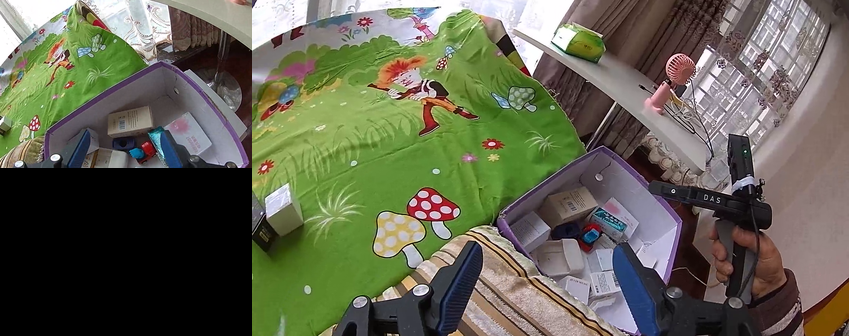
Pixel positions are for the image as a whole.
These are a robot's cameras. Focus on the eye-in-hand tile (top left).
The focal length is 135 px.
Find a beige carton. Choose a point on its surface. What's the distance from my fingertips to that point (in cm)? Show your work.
Where the fingertips would meet: pixel (127, 133), depth ≈ 12.9 cm
Beige carton: pixel (130, 120), depth ≈ 26.9 cm
Ahead = object depth - fingertip depth = 26.9 - 12.9 = 14.0 cm
Right of the fingertips ≈ 0.7 cm
Down from the fingertips ≈ 1.4 cm
Distance = √(ahead² + right² + down²) = √(14.0² + 0.7² + 1.4²) = 14.1 cm
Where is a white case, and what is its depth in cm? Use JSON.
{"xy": [112, 163], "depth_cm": 26.1}
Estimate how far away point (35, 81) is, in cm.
44.7
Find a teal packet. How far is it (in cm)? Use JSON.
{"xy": [155, 135], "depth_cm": 24.6}
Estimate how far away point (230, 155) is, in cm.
15.3
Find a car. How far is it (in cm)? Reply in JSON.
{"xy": [146, 151], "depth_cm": 24.9}
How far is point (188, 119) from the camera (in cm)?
25.0
